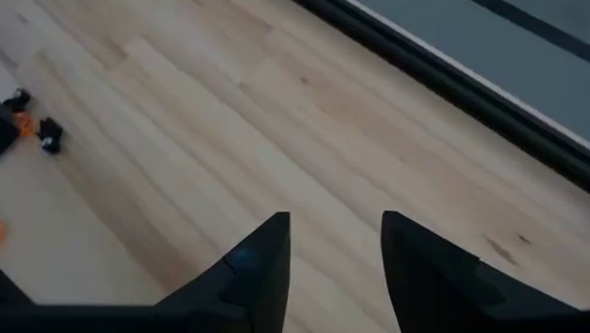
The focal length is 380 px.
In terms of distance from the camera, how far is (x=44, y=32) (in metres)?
0.410

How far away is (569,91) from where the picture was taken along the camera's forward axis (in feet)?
4.273

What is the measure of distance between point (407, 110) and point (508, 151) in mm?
90

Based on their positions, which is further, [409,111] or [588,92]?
[588,92]

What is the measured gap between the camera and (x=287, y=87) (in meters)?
0.359

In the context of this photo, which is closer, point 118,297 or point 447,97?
point 118,297

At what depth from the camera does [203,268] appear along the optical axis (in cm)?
29.7

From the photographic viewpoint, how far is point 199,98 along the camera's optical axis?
36.2 cm

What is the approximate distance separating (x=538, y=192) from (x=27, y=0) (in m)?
0.555

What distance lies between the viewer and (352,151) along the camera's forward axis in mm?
328

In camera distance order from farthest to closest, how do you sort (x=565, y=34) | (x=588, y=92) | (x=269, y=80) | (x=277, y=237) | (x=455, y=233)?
(x=565, y=34) → (x=588, y=92) → (x=269, y=80) → (x=455, y=233) → (x=277, y=237)

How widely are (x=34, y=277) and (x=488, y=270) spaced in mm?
345

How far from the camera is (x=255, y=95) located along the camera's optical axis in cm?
35.8

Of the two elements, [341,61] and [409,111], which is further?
[341,61]

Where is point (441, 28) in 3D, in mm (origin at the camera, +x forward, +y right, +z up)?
(1450, 557, 524)

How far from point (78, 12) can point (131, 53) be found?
0.094 meters

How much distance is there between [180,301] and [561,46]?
1.731 metres

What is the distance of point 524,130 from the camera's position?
1.033 feet

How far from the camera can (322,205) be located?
1.020 ft

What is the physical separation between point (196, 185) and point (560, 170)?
29.8 cm

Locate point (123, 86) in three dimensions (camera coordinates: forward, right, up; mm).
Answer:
(374, -167, 78)

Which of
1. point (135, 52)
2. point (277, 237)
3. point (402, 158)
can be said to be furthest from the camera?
point (135, 52)

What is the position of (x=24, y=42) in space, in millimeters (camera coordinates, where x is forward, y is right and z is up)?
(406, -289, 131)
